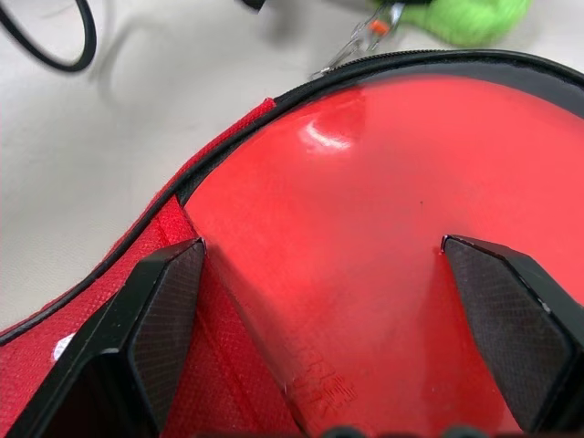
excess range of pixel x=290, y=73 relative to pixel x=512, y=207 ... 39mm
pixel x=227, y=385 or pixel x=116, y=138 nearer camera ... Pixel x=227, y=385
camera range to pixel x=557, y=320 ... 62mm
